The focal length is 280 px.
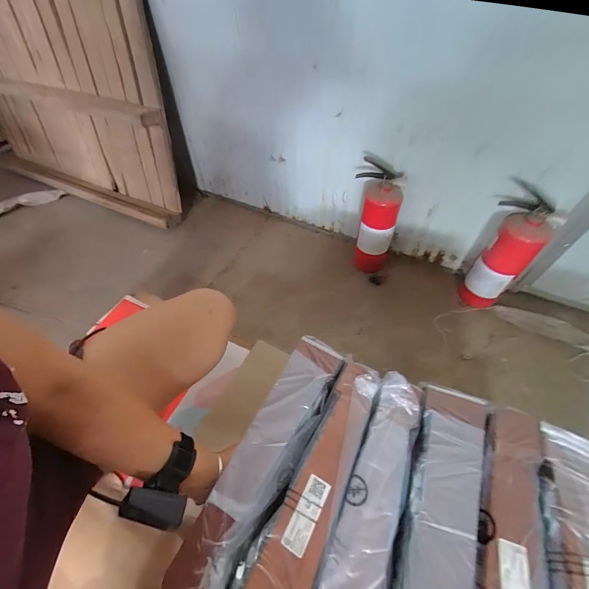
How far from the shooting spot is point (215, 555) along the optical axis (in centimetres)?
32.6

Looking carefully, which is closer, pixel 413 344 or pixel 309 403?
pixel 309 403

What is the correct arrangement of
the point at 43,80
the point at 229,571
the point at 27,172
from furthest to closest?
the point at 27,172 → the point at 43,80 → the point at 229,571

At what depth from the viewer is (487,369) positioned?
0.789m

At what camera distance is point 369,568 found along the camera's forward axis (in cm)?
31.8

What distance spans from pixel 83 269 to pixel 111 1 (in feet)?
2.777

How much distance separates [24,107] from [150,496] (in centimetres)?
158.8

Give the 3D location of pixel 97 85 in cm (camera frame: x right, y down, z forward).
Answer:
(-65.8, -69.8, 94.9)

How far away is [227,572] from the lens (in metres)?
0.328

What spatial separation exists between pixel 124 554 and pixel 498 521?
24.08 inches

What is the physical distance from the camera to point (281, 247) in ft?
3.847

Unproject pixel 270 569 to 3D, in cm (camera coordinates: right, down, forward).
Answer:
(-2.7, 31.1, 32.1)

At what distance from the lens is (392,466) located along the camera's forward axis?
36.8cm

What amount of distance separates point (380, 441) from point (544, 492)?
20.9 cm

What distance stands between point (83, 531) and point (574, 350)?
4.131 feet

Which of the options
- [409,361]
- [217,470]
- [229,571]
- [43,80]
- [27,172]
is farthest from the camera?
[27,172]

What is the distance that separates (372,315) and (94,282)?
41.20 inches

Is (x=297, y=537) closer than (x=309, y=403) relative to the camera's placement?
Yes

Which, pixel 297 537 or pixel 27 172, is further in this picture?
pixel 27 172

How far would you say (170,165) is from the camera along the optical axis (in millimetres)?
1080

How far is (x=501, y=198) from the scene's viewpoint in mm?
773

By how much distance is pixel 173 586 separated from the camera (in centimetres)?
31.2

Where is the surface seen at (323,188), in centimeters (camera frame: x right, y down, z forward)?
(11.7, -42.7, 114.2)
